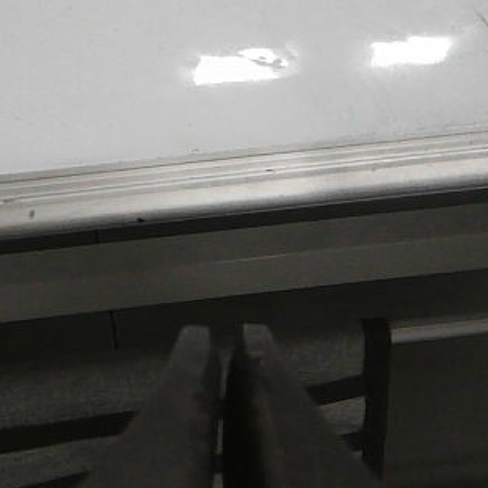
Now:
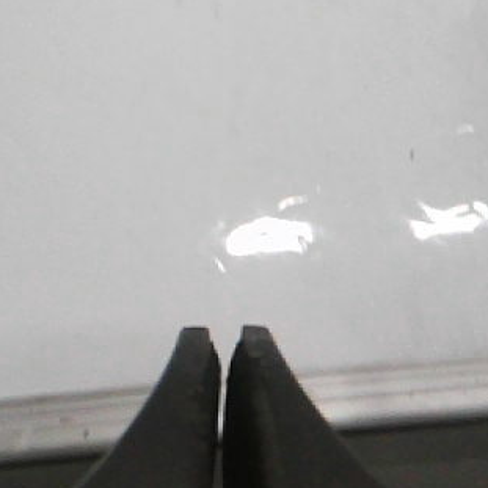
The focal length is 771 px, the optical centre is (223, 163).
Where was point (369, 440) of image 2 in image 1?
[329, 219]
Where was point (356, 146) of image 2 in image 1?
out of view
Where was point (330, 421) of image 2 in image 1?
[289, 199]
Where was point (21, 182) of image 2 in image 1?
out of view
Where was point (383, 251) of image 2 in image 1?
[351, 23]
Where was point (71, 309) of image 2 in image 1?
[9, 87]
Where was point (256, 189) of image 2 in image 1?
out of view
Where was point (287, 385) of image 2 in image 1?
on the gripper
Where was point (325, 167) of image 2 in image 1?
out of view
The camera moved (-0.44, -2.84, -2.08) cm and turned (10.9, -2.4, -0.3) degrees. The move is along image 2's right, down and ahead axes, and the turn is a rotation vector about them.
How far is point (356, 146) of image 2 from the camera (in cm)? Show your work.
In image 1: out of view, so can't triangulate
Depth ~ 28.1 cm
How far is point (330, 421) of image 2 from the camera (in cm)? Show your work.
In image 1: (289, 199)
Lens distortion: small
Without the rotation = (289, 199) rotated by (-10.9, 2.4, 0.3) degrees = (323, 350)
Disparity in y = 350 - 421 = -71 px
Pixels from centre = 350 - 163 = 187 px
Depth = (focal length * move down - pixels from centre * move ahead) / disparity = (771 * (-2.84) - 187 * (-2.08)) / (-71) = (-2189.64 - (-388.96)) / (-71) = -1800.68 / (-71) = 25.4 cm
